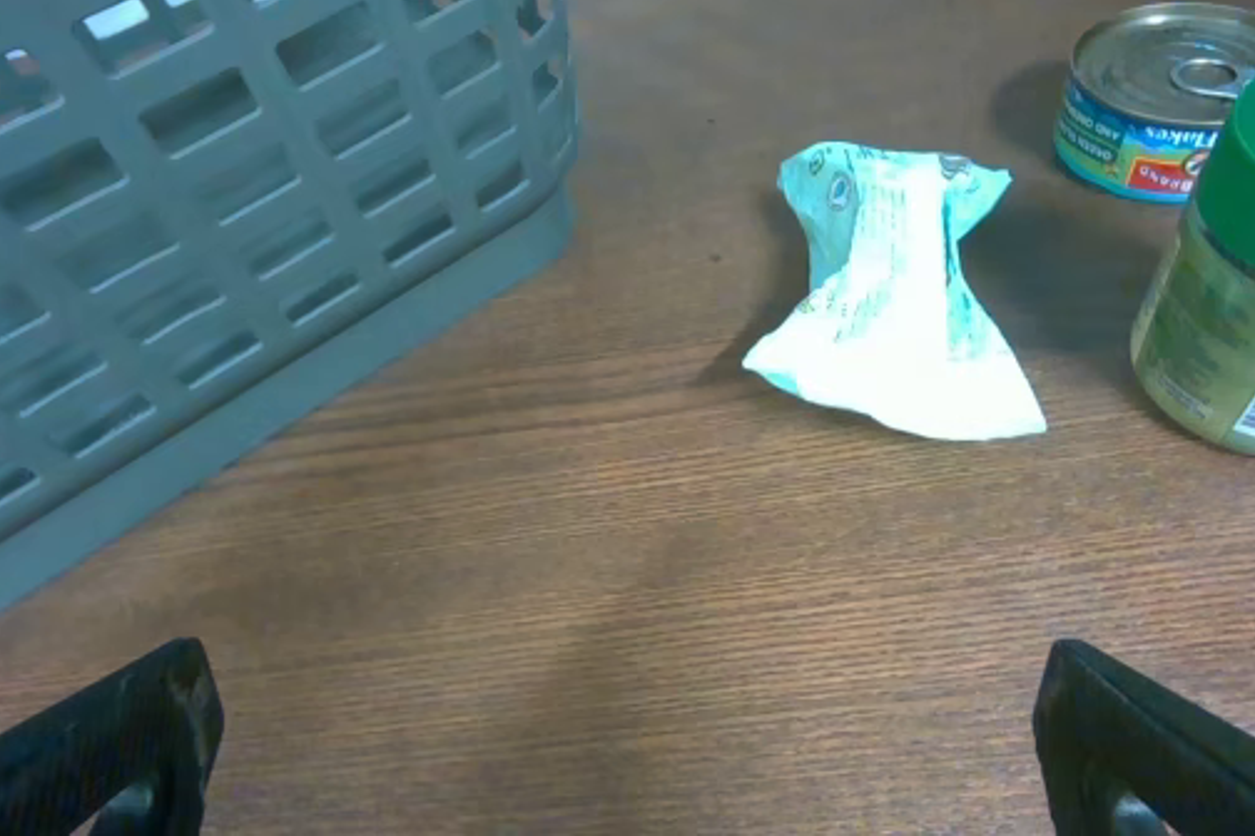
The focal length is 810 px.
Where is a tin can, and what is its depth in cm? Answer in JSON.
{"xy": [1166, 63], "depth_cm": 28.3}
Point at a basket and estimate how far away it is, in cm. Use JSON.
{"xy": [207, 150], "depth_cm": 20.5}
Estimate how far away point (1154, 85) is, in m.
0.278
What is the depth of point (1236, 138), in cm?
18.3
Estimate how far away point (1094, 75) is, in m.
0.288
